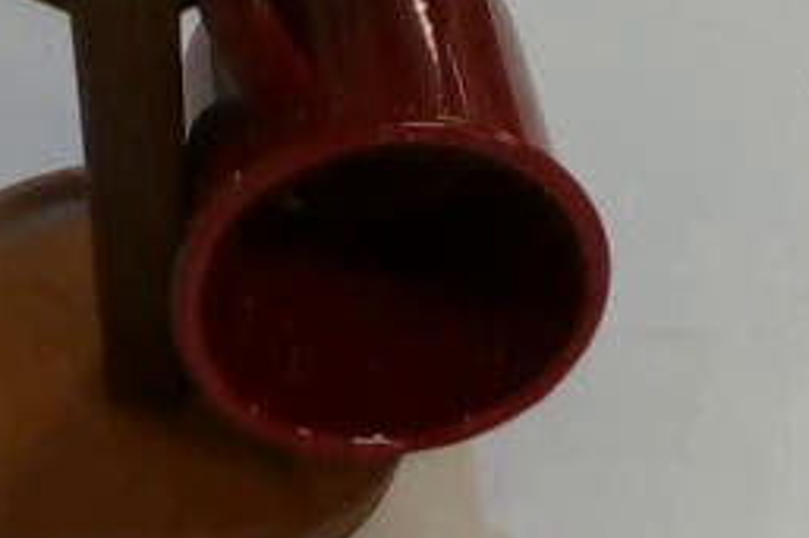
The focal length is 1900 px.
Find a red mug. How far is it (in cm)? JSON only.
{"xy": [391, 256], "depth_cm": 51.3}
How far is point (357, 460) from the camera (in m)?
0.492
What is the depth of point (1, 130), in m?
0.584
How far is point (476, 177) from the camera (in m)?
0.507
